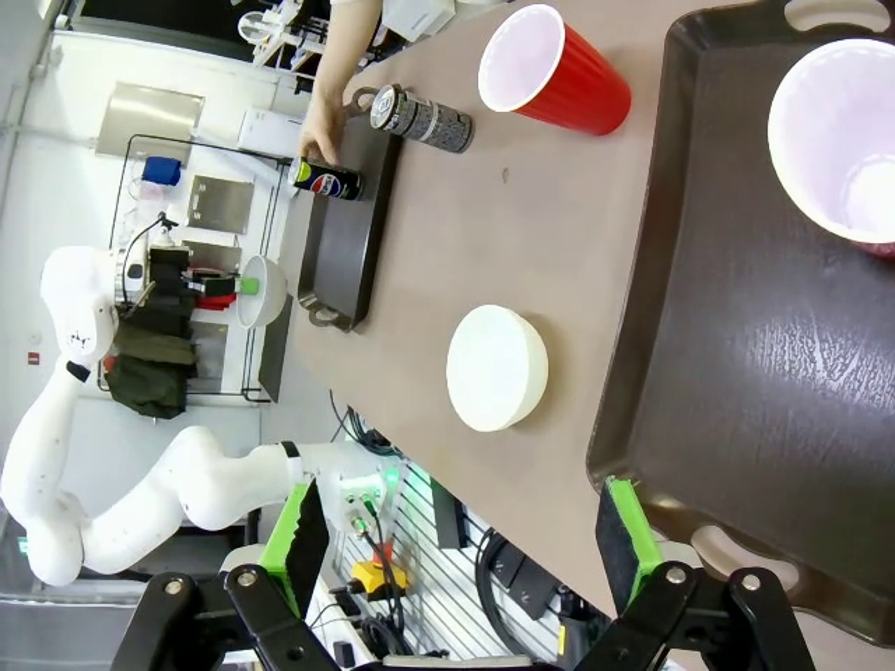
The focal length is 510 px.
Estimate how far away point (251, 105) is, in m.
3.509
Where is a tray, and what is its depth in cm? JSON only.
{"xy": [346, 229], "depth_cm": 81.3}
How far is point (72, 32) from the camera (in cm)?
248.4
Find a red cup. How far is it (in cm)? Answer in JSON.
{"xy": [551, 80], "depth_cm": 32.1}
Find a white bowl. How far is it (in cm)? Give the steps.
Location: (498, 352)
Opposite edges: (497, 306), (497, 429)
Size in the image = 429 − 306 = 123 px
Real size ≈ 10.7 cm
Depth = focal length × real size ÷ size in the image = 510 × 10.7 ÷ 123 = 44.4 cm
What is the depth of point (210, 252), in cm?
362.5
